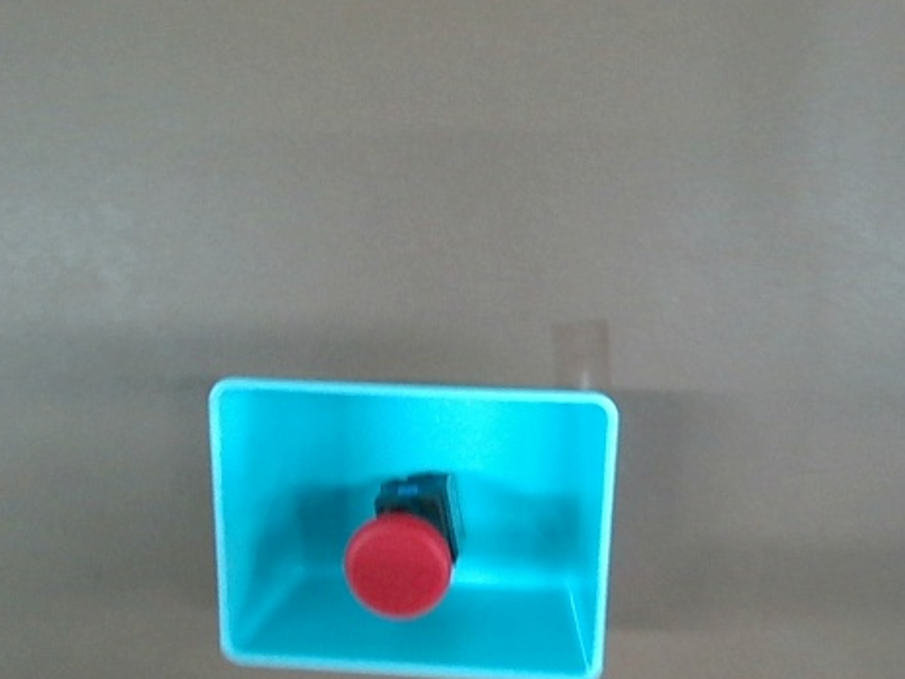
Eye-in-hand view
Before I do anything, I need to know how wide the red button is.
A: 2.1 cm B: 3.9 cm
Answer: B
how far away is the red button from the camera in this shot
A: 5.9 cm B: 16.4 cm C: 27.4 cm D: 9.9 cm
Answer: C
